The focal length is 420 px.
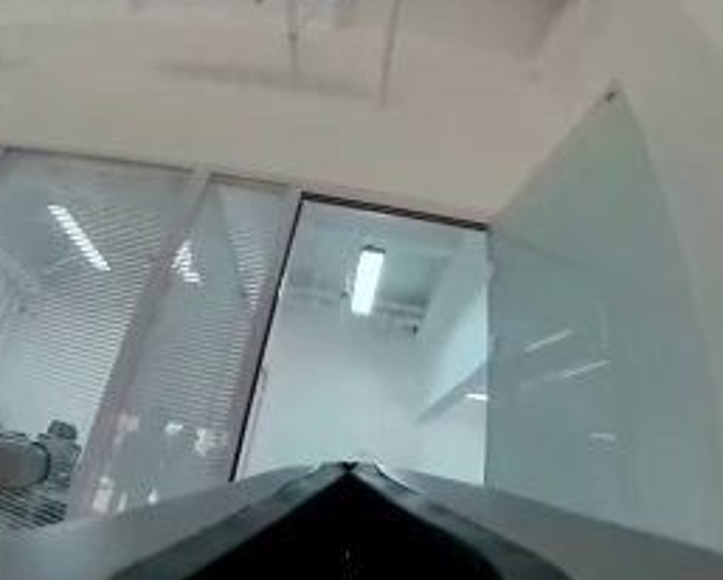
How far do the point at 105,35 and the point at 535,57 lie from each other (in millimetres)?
2922

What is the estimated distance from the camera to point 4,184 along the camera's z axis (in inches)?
68.27

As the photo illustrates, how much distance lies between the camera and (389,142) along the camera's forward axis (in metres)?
2.059

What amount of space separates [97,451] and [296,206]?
1267mm

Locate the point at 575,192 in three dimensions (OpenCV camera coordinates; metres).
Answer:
(0.728, -0.321, 1.326)

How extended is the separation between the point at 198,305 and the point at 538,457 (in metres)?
1.329

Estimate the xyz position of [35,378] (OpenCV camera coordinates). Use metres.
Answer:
(-1.248, 0.363, 1.392)

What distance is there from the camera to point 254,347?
5.158 feet

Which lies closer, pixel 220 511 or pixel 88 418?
pixel 220 511

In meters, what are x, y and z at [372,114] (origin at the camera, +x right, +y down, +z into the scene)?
(0.061, -0.938, 2.141)

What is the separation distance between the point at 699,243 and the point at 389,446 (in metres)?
4.220

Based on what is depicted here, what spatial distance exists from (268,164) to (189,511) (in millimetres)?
1992

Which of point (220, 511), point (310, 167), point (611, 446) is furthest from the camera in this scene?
point (310, 167)

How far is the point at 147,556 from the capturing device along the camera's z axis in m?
0.065

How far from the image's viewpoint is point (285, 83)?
2189mm

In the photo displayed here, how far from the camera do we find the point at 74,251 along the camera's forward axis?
1.634 metres

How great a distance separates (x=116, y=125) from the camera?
76.70 inches

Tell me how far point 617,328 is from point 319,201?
1.344 metres

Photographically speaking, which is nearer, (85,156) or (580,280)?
(580,280)

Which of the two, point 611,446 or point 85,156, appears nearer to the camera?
point 611,446

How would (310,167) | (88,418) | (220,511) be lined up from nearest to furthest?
(220,511), (88,418), (310,167)

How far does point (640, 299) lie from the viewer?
0.978m

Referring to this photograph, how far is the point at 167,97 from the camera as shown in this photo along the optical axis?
2.071 meters
